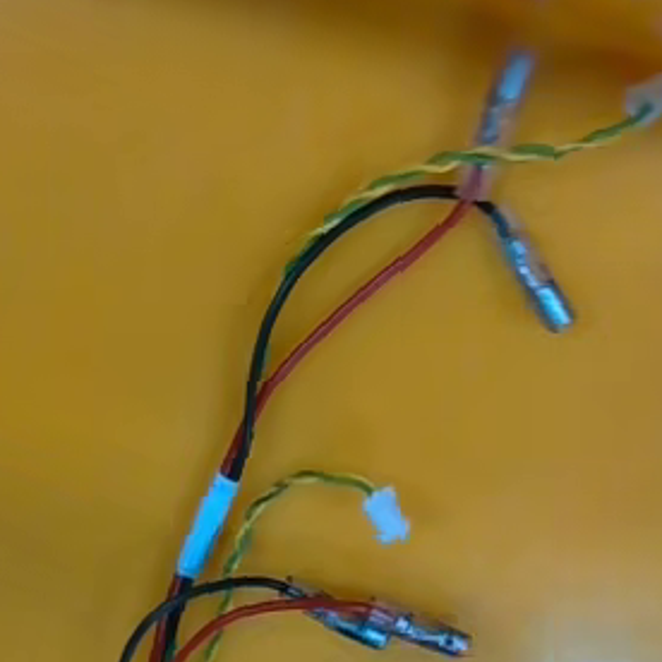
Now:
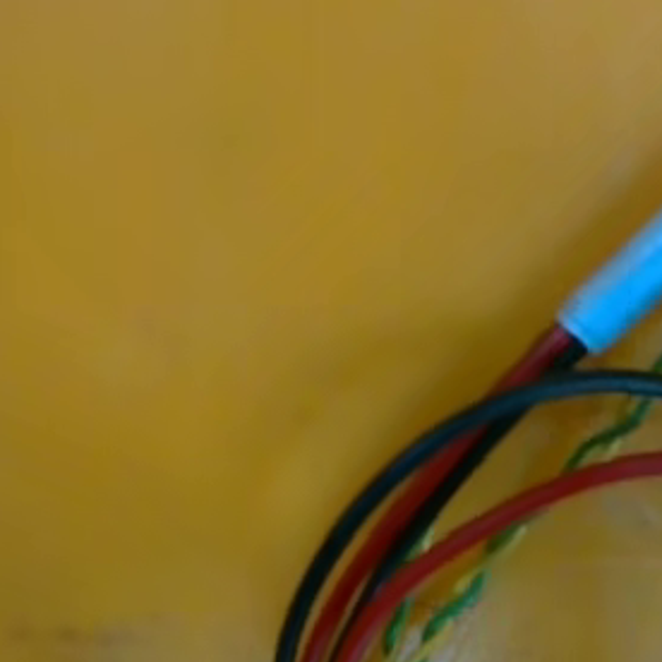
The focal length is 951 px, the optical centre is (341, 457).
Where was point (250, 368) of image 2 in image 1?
[74, 615]
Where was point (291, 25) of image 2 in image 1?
[30, 497]
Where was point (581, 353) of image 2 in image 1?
[191, 580]
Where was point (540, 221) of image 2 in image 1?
[156, 531]
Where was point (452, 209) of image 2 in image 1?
[120, 538]
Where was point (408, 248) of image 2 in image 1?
[111, 555]
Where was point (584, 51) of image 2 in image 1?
[139, 473]
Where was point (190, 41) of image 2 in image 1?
out of view
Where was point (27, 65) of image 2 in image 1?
out of view
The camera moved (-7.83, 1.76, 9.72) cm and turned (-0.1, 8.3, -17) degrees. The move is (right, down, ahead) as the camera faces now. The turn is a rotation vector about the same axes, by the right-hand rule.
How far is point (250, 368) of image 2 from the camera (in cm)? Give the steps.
Same point in image 1: (74, 615)
Lens distortion: small
Corrected for the turn = (74, 615) rotated by (0.1, -8.3, 17) degrees = (-117, 511)
Shift in x = -117 − 250 = -367 px
Pixels from centre = -117 − 341 = -458 px
Depth = (focal length × move right − pixels from centre × move ahead) / shift = (951 × (-7.83) − (-458) × 9.72) / (-367) = (-7446.33 − (-4451.76)) / (-367) = -2994.57 / (-367) = 8.2 cm
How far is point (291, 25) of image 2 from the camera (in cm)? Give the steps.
Same point in image 1: (30, 497)
Lens distortion: small
Corrected for the turn = (30, 497) rotated by (0.1, -8.3, 17) degrees = (-127, 378)
Shift in x = -127 − 291 = -418 px
Pixels from centre = -127 − 341 = -468 px
Depth = (focal length × move right − pixels from centre × move ahead) / shift = (951 × (-7.83) − (-468) × 9.72) / (-418) = (-7446.33 − (-4548.96)) / (-418) = -2897.37 / (-418) = 6.9 cm
